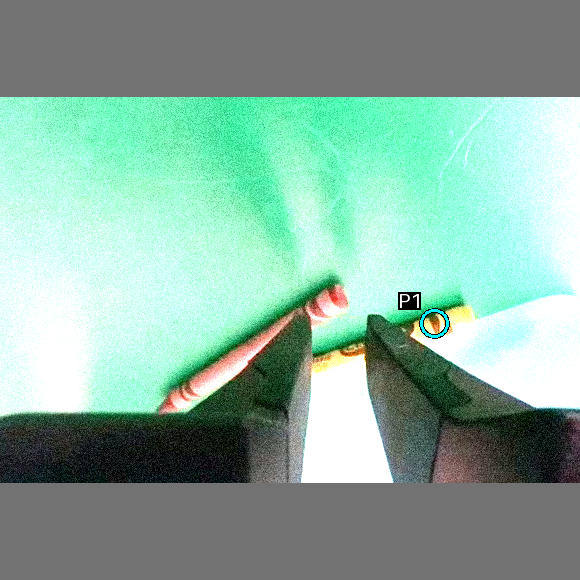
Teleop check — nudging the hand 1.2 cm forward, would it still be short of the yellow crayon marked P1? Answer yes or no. yes
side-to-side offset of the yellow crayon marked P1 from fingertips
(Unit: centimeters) 3.4 cm to the right
